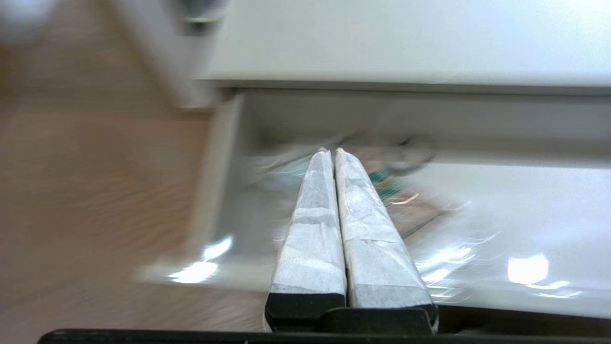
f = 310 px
### camera-to-spot at (270, 175) minus camera-to-spot at (232, 214)?
A. 3.1 inches
B. 5.8 inches
C. 21.0 inches
D. 11.1 inches
B.

### From where this photo was taken, how far away is the spot at (573, 275)?
A. 68.1 inches
B. 36.5 inches
C. 127.0 inches
D. 19.6 inches
D.

### Ranking the spot at (376, 171) and the spot at (470, 102) by distance from the camera, which comes out farther?
A. the spot at (376, 171)
B. the spot at (470, 102)
A.

### Please report the distance between the lens and the spot at (558, 25).
A. 27.2 inches
B. 16.8 inches
C. 10.3 inches
B.

